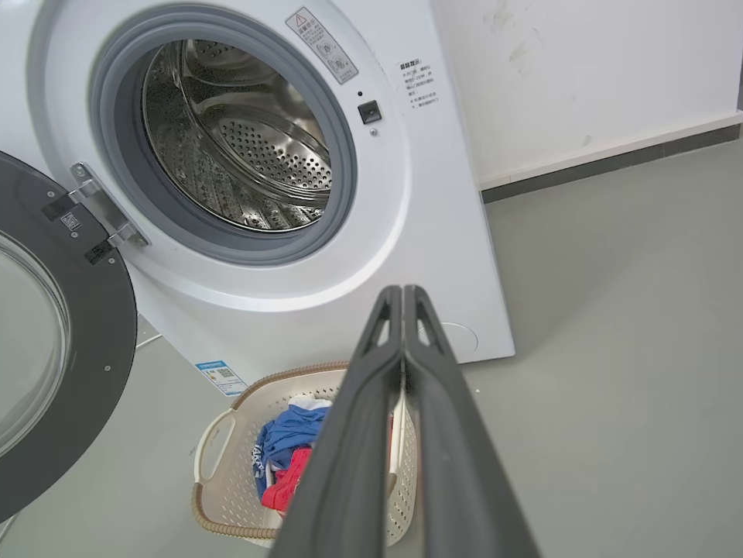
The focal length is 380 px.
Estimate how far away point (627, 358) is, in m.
0.62
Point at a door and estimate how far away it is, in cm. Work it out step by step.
Pixel: (5, 325)
Edge pixels: (20, 162), (20, 508)
Size in pixels = 508 − 162 = 346 px
Actual size ≈ 42.4 cm
Distance = focal length × actual size / size in pixels = 380 × 42.4 / 346 = 46.6 cm
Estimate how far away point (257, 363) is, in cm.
72.4
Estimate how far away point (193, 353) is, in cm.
72.0
